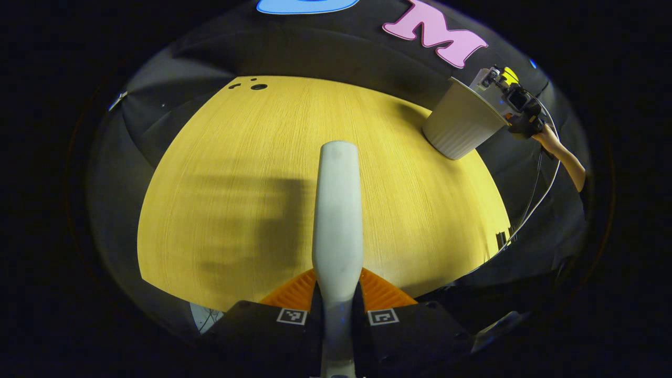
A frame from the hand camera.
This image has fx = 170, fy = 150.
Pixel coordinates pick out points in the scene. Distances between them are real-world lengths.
Prompt: Between point (342, 178) and point (390, 125), what's the distance? Reply in plain English.
Response: Around 40.4 cm, point to point.

Prompt: Between point (325, 192) and the yellow desktop at (235, 173), what's the distance? Reply in plain English.
Response: Around 21.1 cm, point to point.

Prompt: Between point (273, 167) and the bin at (462, 123), what's the distance? Reply in plain English.
Response: Around 48.1 cm, point to point.

Prompt: Between point (435, 222) and point (315, 79), what's the distance? Reply in plain English.
Response: Around 65.6 cm, point to point.

